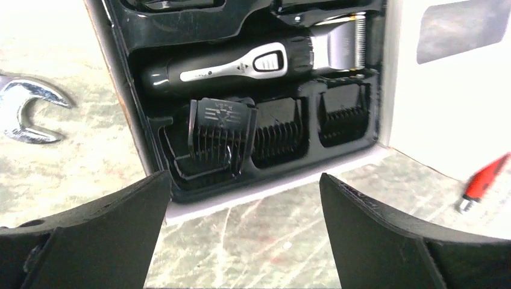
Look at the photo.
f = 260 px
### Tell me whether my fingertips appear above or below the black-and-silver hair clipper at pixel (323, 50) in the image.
below

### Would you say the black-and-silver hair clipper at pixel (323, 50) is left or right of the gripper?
right

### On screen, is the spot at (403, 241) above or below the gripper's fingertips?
below

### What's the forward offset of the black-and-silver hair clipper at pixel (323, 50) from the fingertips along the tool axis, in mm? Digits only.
100

